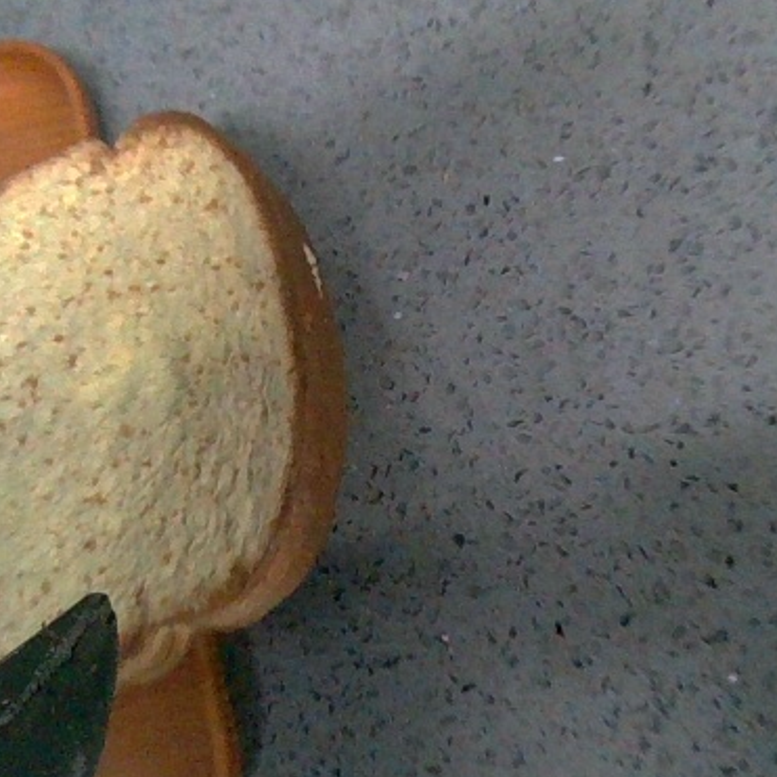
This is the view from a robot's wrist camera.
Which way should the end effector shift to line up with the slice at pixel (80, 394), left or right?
Left.
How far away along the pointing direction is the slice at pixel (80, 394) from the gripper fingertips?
Approximately 6.9 centimeters.
